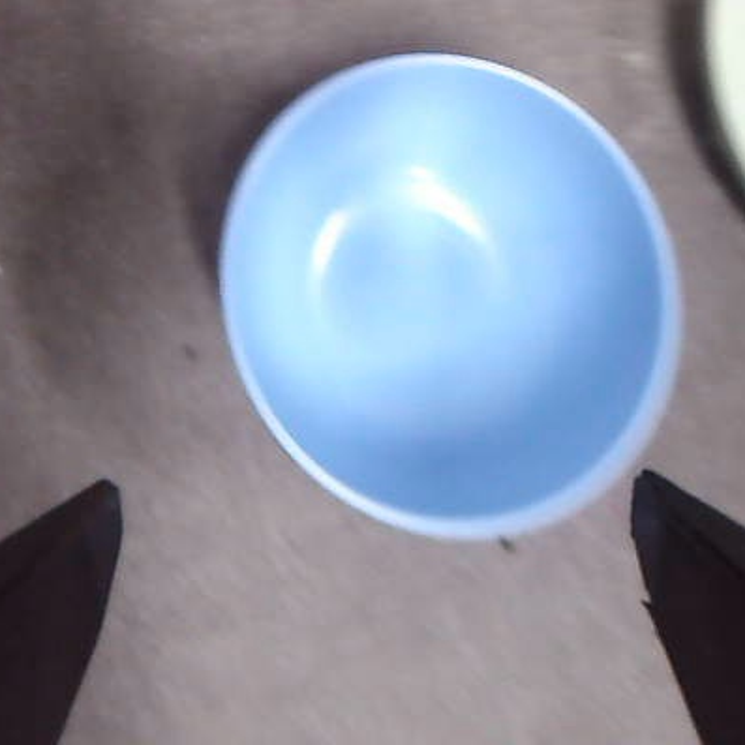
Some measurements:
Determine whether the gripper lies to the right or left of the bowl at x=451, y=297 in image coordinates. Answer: left
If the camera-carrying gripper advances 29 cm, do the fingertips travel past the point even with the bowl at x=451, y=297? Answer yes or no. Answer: yes
